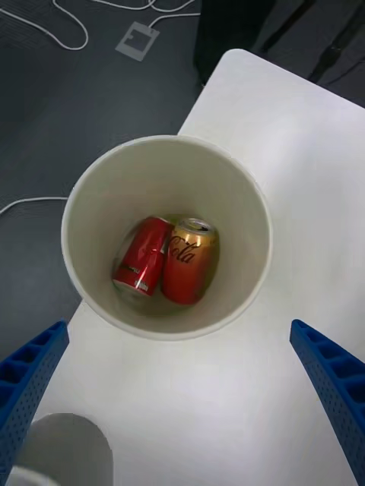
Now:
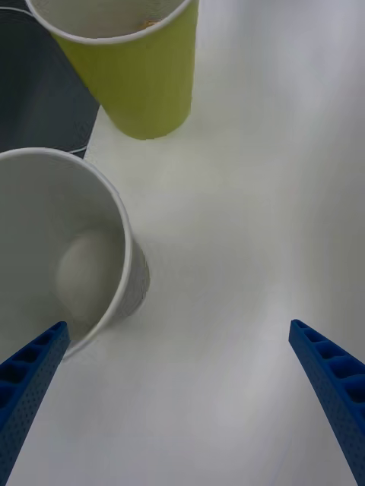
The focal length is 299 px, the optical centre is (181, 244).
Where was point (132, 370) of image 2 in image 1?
out of view
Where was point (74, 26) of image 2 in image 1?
[107, 216]
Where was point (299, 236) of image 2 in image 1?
[278, 471]
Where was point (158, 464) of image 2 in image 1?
out of view
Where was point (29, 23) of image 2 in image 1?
[53, 49]
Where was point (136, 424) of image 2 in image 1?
out of view
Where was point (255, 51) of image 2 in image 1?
[279, 243]
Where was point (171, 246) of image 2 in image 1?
[145, 452]
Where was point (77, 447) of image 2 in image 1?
out of view
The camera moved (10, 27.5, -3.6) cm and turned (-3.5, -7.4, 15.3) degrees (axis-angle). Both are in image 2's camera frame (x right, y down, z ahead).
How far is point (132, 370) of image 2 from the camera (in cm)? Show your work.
Same point in image 1: out of view, so can't triangulate
Depth ≈ 45.1 cm
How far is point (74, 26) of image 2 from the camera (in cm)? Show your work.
Same point in image 1: (107, 216)
Lens distortion: small
Without the rotation = (107, 216) rotated by (3.5, 7.4, -15.3) degrees = (139, 214)
Shift in y = 214 - 26 = 188 px
Pixels from centre = 214 - 244 = -30 px
Depth = (focal length · move down - pixels from centre · move ahead) / shift = (299 · 27.5 - (-30) · (-3.6)) / 188 = (8222.5 - 108) / 188 = 8114.5 / 188 = 43.2 cm
